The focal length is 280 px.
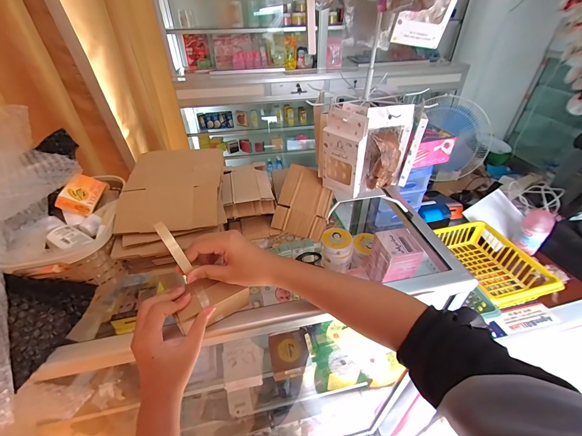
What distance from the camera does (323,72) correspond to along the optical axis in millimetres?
1777

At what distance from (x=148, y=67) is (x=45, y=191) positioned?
0.991 m

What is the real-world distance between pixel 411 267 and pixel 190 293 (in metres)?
0.451

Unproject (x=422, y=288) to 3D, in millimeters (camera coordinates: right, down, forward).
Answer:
(229, 123, 483)

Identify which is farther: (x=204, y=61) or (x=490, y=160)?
(x=490, y=160)

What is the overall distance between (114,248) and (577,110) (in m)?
1.233

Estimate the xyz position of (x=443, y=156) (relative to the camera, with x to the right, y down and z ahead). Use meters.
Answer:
(0.379, -0.155, 0.689)

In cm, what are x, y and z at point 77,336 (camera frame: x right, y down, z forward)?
(-46.3, 25.7, 59.9)

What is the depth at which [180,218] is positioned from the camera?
454 millimetres

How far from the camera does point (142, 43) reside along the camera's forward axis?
1.139m

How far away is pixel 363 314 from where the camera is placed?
0.376m

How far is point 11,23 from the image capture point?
566 mm

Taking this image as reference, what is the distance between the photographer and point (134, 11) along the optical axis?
3.581 ft

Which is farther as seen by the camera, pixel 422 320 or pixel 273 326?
pixel 273 326

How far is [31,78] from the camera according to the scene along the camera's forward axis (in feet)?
2.052

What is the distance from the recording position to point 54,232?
1.393 ft

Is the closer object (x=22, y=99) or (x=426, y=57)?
(x=22, y=99)

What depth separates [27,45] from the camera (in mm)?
592

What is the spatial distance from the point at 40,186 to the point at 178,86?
165.6cm

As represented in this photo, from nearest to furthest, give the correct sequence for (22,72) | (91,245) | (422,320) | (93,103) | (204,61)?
(422,320) < (91,245) < (22,72) < (93,103) < (204,61)

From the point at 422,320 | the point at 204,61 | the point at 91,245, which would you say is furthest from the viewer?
the point at 204,61

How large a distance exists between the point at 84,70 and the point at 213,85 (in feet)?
3.542

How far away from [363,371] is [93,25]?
1.646 metres
